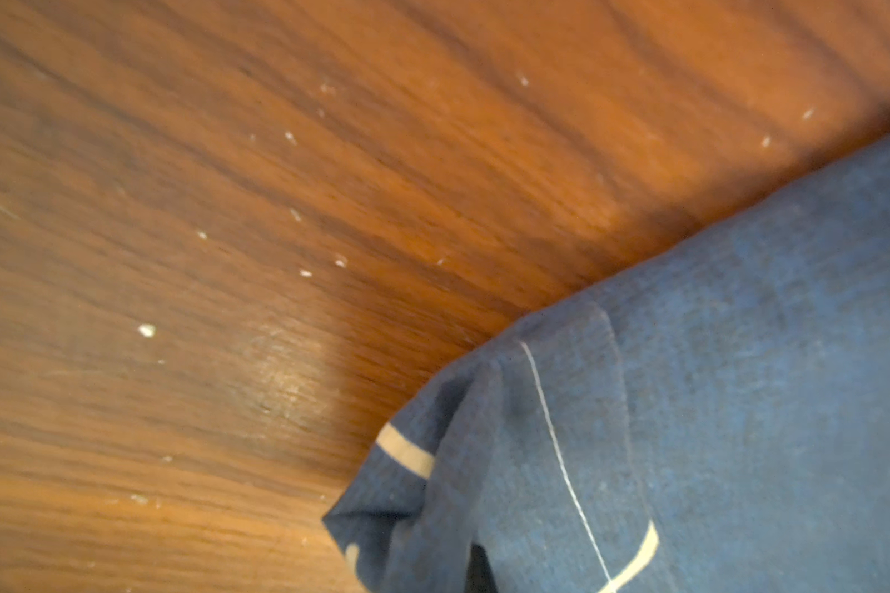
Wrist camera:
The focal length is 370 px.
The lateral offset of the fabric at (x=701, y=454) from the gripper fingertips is 7 centimetres to the right.
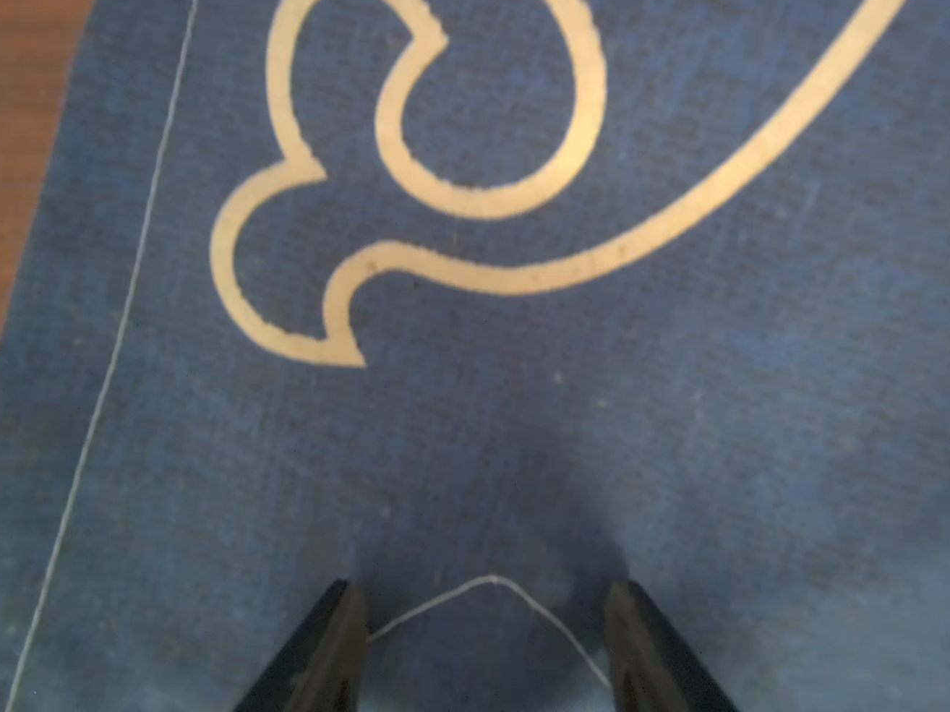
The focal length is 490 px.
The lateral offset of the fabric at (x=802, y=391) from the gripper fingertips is 6 centimetres to the right.
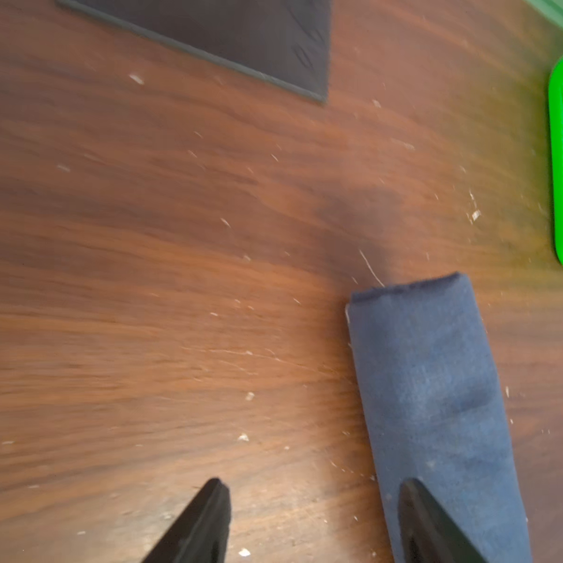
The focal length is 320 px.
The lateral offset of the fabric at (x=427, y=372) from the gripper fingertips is 6 centimetres to the right.
